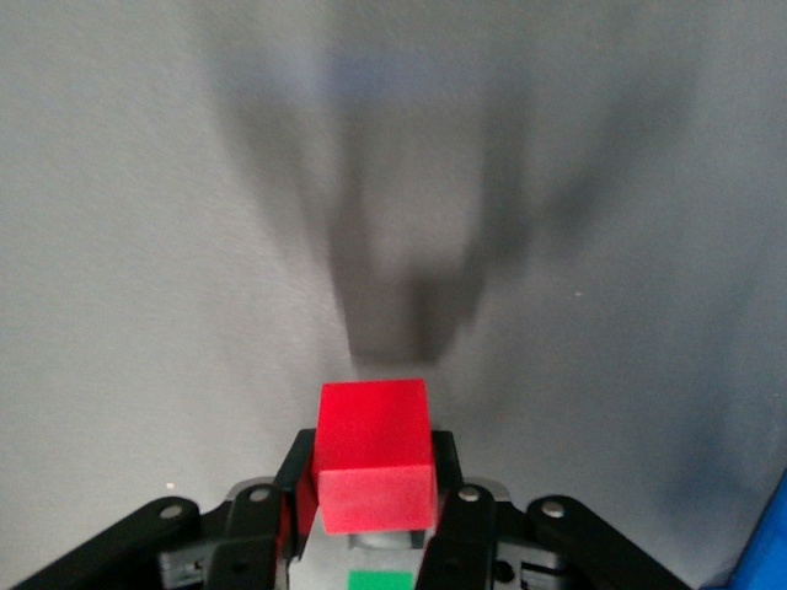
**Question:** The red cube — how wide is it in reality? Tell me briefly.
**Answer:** 33 mm or so.

